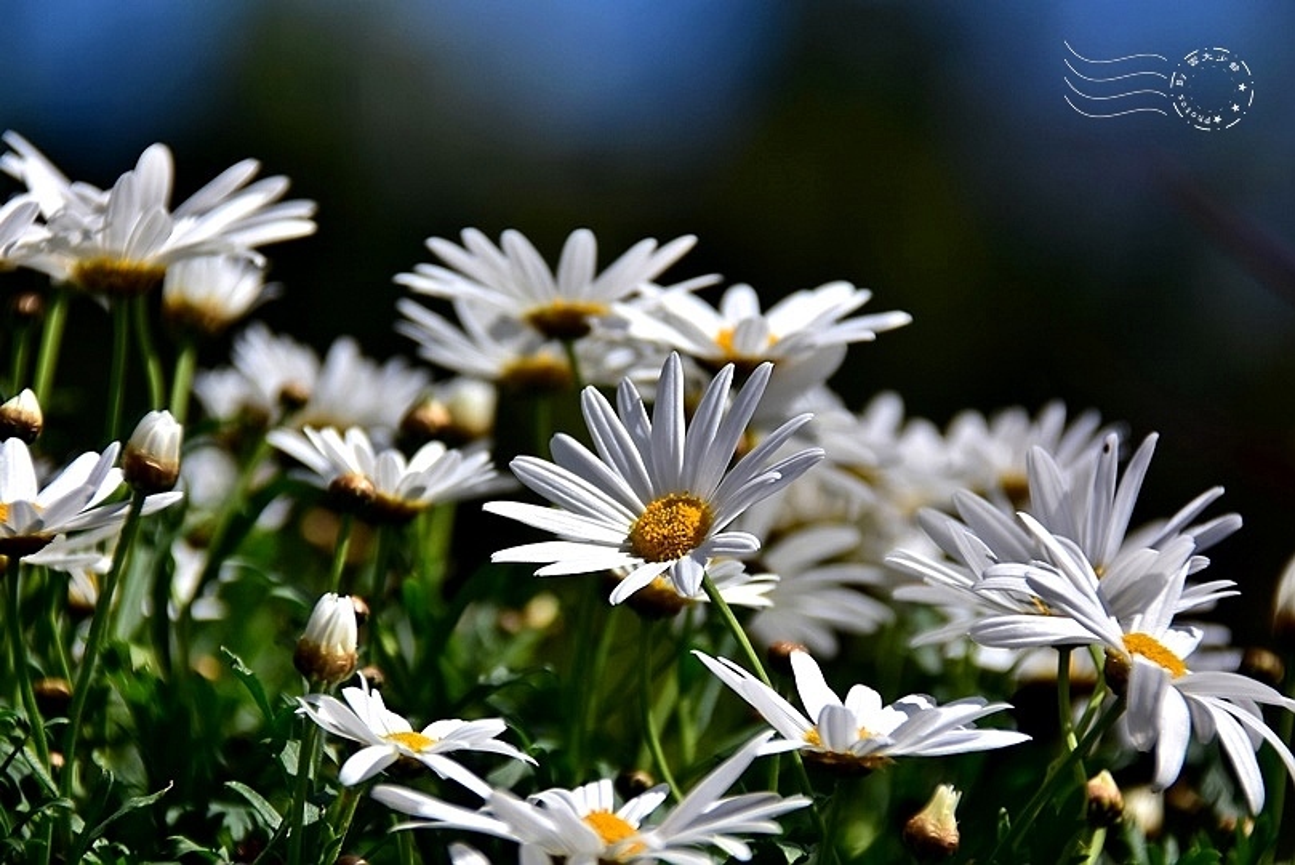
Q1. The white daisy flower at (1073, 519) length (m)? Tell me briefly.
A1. Tip to tip, the white daisy flower at (1073, 519) measures about 0.053 meters.

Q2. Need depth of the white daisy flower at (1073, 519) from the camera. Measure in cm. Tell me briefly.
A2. The range from the camera to the white daisy flower at (1073, 519) is 34.8 centimeters.

